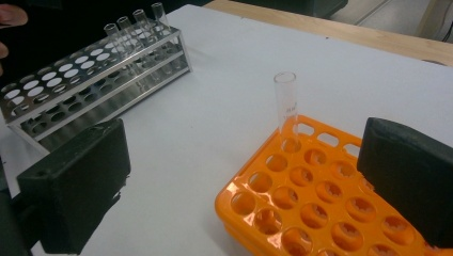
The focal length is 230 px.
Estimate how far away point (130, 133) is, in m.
0.316
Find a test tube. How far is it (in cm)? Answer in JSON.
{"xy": [285, 83], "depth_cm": 15.9}
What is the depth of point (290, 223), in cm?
16.0
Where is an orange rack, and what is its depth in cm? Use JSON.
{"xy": [300, 207], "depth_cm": 16.6}
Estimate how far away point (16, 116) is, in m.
0.259
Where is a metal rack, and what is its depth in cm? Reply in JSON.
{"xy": [46, 99], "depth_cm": 27.3}
